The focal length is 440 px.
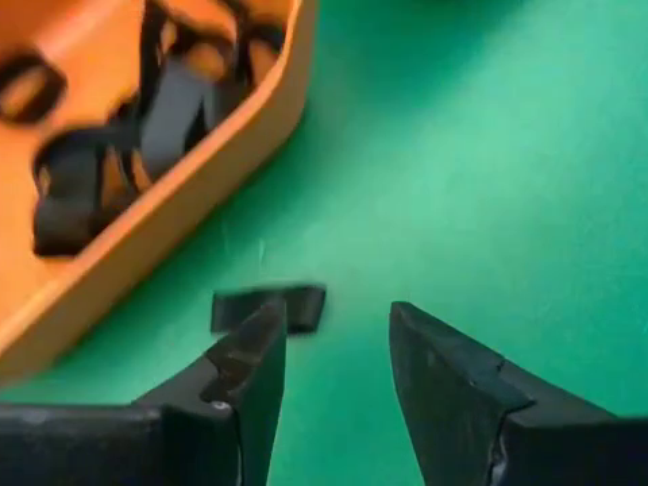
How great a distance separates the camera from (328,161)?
0.23m

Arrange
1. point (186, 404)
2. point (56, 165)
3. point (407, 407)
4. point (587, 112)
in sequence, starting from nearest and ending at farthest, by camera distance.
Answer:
point (186, 404) < point (407, 407) < point (56, 165) < point (587, 112)

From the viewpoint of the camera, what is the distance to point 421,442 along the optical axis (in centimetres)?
8.5

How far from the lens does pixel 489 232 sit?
222 millimetres

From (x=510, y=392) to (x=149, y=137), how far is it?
0.15 metres

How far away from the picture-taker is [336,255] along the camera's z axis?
221 millimetres

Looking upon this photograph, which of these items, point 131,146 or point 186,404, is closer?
point 186,404

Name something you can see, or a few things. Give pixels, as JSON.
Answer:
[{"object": "single black rubber band", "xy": [305, 309]}]

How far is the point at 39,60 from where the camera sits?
0.24 metres

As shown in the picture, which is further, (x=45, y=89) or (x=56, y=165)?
(x=45, y=89)

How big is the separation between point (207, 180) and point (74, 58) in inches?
5.86

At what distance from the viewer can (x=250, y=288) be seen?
219 mm

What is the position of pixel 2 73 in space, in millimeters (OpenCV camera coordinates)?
(-187, -98, 236)

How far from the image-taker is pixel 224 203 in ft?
0.75

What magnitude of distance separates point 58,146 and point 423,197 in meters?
0.18

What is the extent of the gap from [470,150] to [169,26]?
0.17 metres

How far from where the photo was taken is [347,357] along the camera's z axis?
211 millimetres

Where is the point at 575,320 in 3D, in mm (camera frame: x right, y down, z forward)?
(116, 36, 212)
